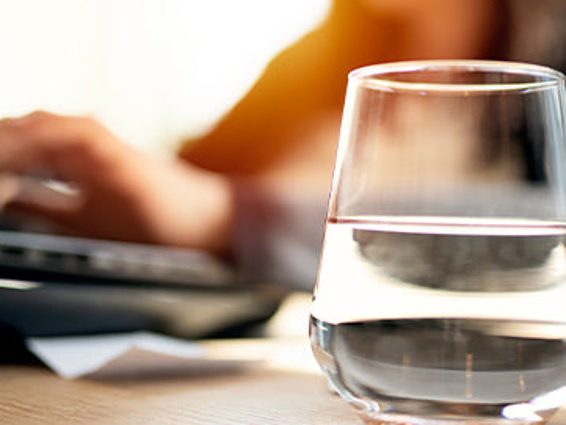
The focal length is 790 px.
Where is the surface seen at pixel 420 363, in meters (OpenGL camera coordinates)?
(0.04, -0.04, -0.23)

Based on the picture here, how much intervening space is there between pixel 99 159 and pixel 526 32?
96cm

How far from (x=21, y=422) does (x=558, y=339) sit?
170 mm

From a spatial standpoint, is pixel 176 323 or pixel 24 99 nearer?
pixel 176 323

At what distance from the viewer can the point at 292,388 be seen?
0.34 m

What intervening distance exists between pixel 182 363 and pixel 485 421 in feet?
0.66

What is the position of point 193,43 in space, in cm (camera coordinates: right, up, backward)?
(-24, 45, -210)

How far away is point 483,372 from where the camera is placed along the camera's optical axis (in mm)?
224

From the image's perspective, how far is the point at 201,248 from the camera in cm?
78

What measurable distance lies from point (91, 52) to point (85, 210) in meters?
0.48

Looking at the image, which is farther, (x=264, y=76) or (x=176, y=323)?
(x=264, y=76)

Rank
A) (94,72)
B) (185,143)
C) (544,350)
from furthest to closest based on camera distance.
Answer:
(185,143)
(94,72)
(544,350)

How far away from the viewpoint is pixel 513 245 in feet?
0.75

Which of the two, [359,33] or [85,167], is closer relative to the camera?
[85,167]

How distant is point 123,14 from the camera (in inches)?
68.3

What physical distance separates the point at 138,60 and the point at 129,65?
0.13 m

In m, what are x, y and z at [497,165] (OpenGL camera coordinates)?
(0.07, 0.01, -0.25)

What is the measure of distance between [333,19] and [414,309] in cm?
165

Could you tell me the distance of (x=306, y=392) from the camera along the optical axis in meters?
0.33

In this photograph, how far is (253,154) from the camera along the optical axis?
171 cm

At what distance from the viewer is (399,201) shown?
24cm

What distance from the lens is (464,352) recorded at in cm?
22

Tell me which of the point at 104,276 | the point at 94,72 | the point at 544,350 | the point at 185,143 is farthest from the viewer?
the point at 185,143
